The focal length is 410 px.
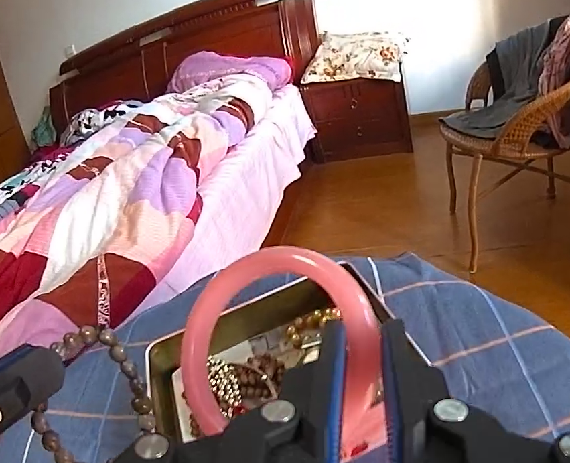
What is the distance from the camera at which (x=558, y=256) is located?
45.35 inches

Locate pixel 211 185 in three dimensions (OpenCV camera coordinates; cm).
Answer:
(-22.1, -13.3, 120.5)

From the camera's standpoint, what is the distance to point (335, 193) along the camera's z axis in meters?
1.985

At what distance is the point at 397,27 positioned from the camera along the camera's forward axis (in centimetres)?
212.5

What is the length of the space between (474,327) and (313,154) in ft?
6.688

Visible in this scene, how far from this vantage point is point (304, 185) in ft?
7.082

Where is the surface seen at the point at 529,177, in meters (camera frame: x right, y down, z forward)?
(1.081, -0.247, 1.593)

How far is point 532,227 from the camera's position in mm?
1317

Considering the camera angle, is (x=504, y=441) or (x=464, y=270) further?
(x=464, y=270)

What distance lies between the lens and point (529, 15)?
1.862 m

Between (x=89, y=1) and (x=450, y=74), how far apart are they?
102.12 inches

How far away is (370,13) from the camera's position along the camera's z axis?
6.945ft

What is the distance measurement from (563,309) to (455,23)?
1.801 m

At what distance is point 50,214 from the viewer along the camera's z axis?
0.935 meters

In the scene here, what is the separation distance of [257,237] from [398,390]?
1.332 metres

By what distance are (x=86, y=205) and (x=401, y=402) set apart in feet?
3.309

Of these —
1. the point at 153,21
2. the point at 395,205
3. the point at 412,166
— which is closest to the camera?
the point at 395,205

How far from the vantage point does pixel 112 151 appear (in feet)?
4.676

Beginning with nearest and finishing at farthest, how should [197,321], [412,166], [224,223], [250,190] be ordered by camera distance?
[197,321]
[224,223]
[250,190]
[412,166]

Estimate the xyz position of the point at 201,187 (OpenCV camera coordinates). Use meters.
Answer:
(-0.245, -0.127, 1.187)

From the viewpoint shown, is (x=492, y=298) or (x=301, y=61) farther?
(x=301, y=61)

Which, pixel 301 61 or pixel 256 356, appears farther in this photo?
pixel 301 61

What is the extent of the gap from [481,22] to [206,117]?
5.665 ft
